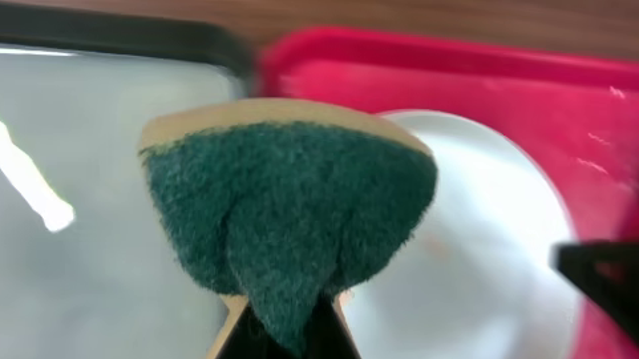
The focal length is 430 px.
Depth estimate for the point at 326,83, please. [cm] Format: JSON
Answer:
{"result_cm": 25.0}
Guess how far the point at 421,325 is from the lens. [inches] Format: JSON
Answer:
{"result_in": 10.1}
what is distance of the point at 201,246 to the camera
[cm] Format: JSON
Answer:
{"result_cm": 7.9}
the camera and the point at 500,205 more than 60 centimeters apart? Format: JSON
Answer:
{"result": false}
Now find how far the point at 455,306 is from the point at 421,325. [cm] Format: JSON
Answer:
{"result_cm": 2.3}
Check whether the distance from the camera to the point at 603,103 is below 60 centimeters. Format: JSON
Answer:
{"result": true}
